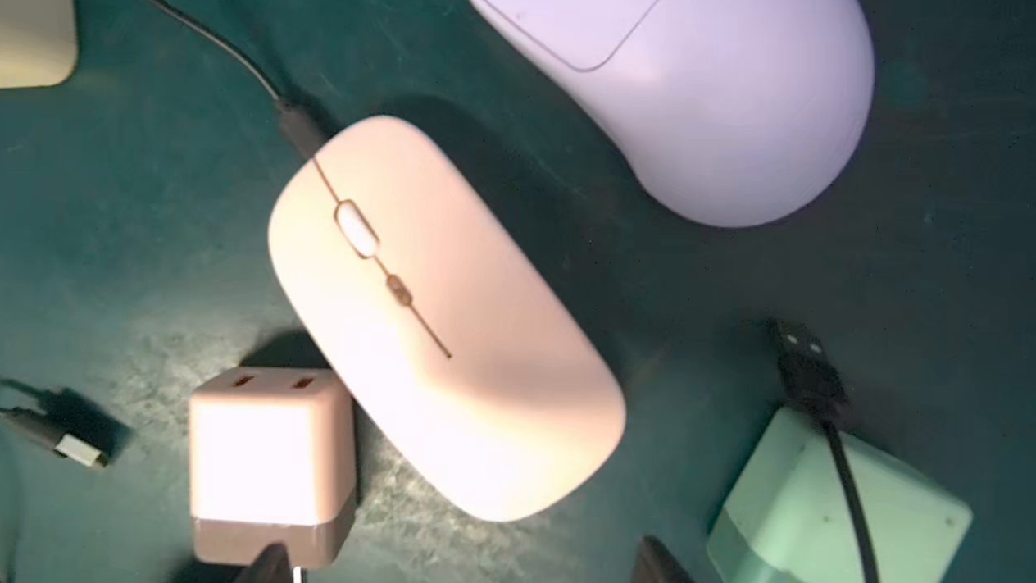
Query: If a tool sweeps the flat pink mouse at (447, 318) rightward in the camera image, does the flat pink mouse at (447, 318) get closer to the loose pink charger at (272, 472)?
Result: No
Query: If a level laser beam moves downward across the image from its top, which of the loose pink charger at (272, 472) or the flat pink mouse at (447, 318) does it cross first?
Result: The flat pink mouse
